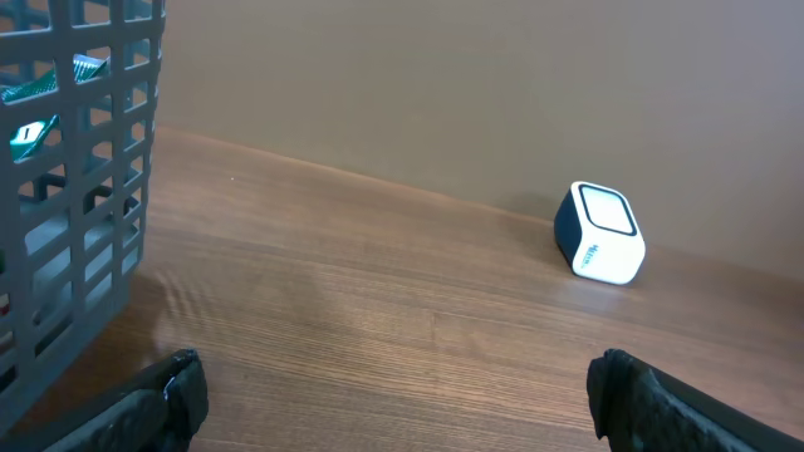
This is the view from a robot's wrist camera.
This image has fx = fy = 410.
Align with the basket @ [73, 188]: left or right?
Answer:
Left, judging by the image.
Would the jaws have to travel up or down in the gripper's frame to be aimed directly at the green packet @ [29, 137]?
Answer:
It's up.
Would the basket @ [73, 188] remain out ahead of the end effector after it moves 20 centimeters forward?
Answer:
No.
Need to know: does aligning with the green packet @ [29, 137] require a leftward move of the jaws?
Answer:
Yes.
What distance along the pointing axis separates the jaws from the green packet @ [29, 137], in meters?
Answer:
0.084 meters or so.
